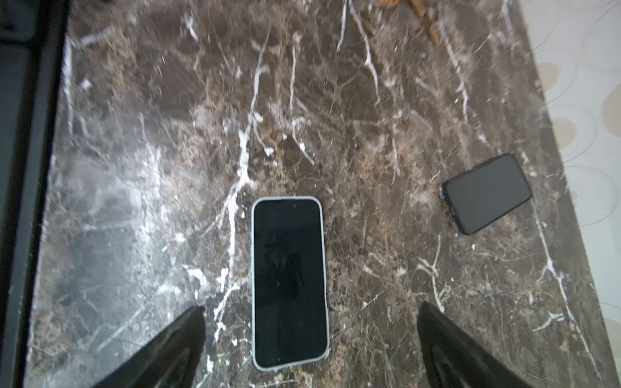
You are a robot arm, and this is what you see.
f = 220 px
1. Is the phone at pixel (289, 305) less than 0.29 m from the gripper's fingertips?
Yes
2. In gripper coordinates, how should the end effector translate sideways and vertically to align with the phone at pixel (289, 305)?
Left by 0.019 m, then down by 0.103 m
